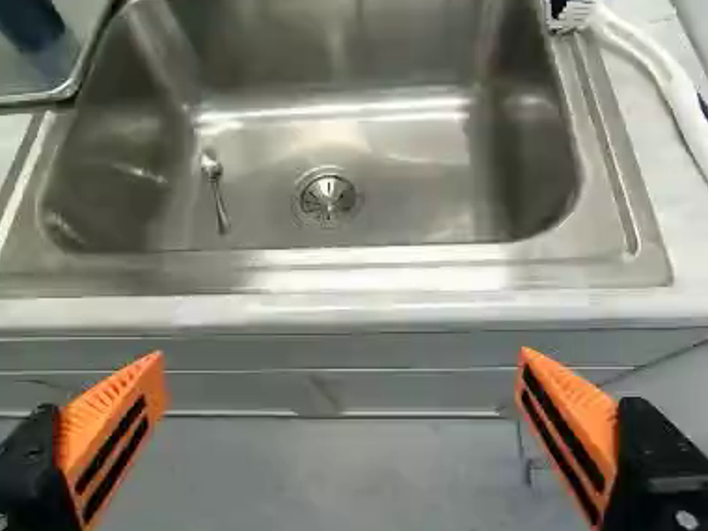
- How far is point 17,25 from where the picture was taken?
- 20.2 inches
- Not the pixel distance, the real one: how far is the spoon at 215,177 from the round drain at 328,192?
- 7.3 inches
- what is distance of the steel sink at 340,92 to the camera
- 28.3 inches
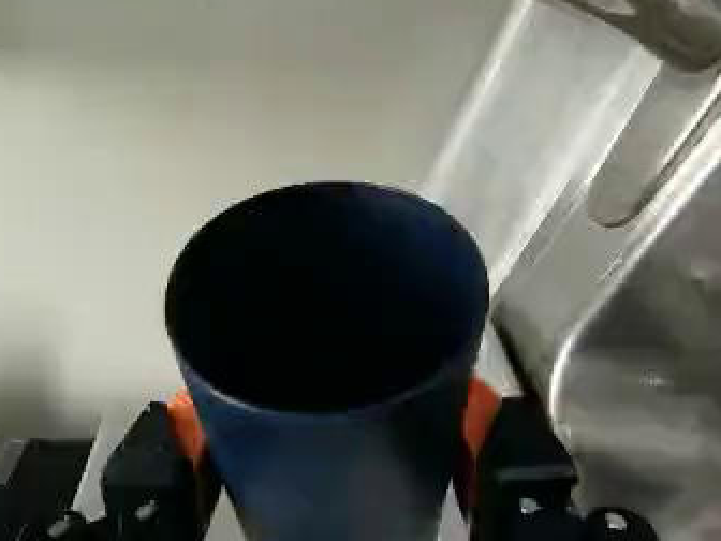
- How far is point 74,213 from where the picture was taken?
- 17.7 inches
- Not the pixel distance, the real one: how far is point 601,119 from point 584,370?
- 7.5 inches
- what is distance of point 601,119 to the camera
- 15.9 inches
